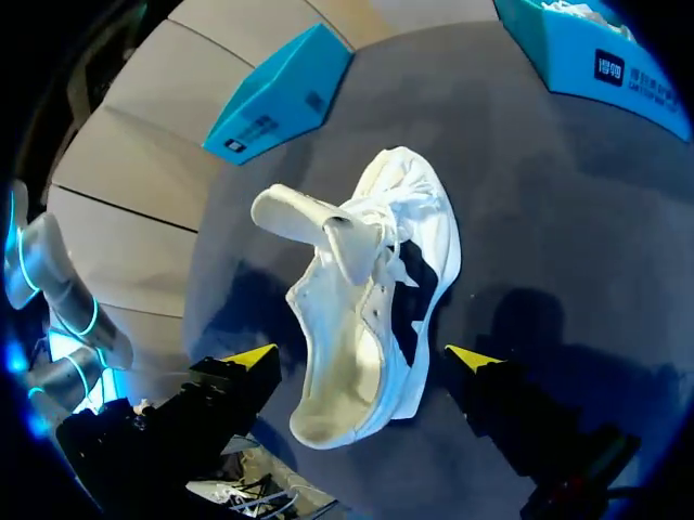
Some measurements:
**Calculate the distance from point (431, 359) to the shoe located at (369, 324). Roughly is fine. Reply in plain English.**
The estimated distance from the shoe located at (369, 324) to point (431, 359) is 12cm.

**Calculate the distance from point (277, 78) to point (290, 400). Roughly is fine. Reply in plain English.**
The estimated distance from point (290, 400) to point (277, 78) is 53cm.

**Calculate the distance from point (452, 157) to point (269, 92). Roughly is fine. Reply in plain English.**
The estimated distance from point (269, 92) to point (452, 157) is 32cm.

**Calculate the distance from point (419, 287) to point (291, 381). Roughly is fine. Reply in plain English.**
The estimated distance from point (291, 381) to point (419, 287) is 25cm.

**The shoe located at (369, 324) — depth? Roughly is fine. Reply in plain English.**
The depth of the shoe located at (369, 324) is 13cm.

